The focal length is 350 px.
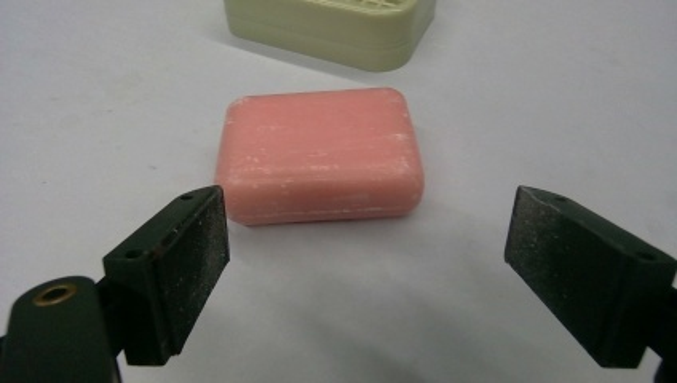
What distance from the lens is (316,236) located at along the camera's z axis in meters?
0.141

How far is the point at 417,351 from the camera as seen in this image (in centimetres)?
11.7

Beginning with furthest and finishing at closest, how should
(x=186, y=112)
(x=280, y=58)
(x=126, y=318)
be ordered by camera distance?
(x=280, y=58)
(x=186, y=112)
(x=126, y=318)

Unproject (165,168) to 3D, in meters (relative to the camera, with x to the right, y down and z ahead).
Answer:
(-0.082, -0.011, 0.164)

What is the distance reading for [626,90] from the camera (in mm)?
184

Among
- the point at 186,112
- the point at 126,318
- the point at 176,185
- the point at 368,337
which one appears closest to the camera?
the point at 126,318

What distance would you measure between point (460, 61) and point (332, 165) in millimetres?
125

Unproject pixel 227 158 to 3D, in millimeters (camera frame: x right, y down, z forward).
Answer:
(-41, -12, 129)

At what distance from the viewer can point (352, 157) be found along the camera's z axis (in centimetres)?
12.5

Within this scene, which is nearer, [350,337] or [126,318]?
[126,318]

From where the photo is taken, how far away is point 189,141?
173mm

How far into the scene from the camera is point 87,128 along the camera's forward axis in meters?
0.181

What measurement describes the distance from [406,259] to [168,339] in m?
0.090

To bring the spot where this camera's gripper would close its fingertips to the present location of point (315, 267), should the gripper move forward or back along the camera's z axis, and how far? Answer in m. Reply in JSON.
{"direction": "forward", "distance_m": 0.022}

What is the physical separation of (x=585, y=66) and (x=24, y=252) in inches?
11.45

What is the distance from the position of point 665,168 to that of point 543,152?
0.169 feet

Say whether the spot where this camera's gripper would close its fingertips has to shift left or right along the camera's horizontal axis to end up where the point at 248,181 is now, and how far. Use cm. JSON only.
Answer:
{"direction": "left", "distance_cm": 4.1}

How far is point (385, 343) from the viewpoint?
118 mm

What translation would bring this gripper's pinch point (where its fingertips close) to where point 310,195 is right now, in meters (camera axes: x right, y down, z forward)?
(-0.018, -0.005, 0.011)

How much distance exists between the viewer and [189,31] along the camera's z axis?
228 millimetres

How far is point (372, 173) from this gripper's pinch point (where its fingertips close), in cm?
1.7

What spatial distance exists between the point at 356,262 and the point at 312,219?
0.024 metres

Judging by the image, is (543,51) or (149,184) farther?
(543,51)

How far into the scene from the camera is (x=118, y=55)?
0.216m

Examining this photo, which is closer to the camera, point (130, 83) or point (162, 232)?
point (162, 232)

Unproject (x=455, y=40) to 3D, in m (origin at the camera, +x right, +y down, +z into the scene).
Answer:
(0.072, -0.093, 0.212)

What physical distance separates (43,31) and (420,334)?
30.0 centimetres
